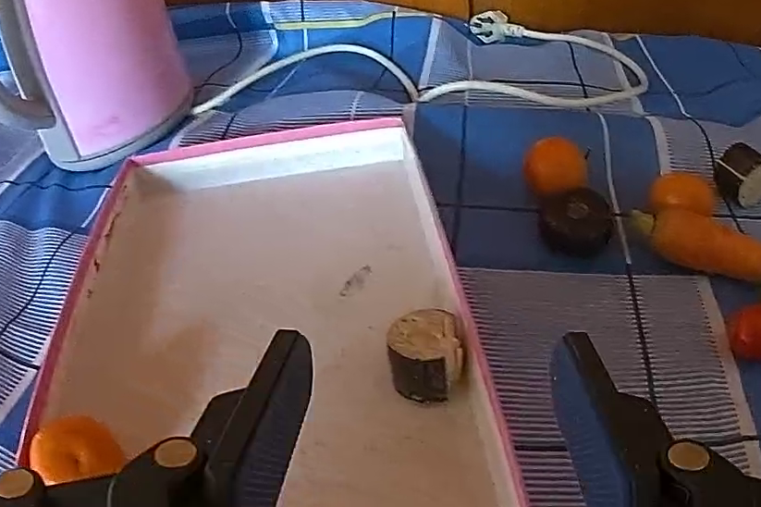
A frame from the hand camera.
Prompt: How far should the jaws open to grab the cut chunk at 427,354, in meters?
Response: 0.030 meters

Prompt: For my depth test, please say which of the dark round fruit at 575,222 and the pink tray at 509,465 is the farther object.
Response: The dark round fruit

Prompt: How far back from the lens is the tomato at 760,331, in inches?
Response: 8.7 inches

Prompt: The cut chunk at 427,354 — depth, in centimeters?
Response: 21.0 centimeters

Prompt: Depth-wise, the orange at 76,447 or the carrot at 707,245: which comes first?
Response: The orange

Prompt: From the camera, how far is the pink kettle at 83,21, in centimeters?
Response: 33.4 centimeters

